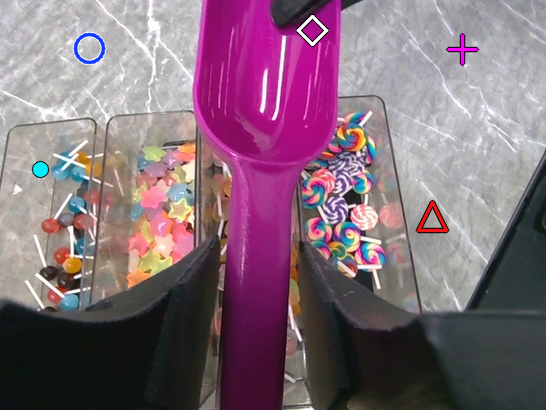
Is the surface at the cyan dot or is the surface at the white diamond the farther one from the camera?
surface at the cyan dot
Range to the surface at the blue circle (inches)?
14.9
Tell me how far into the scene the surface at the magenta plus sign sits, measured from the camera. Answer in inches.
14.4
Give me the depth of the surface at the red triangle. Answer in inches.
12.3
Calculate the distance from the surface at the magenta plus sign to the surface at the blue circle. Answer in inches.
16.5
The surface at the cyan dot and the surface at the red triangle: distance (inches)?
15.3
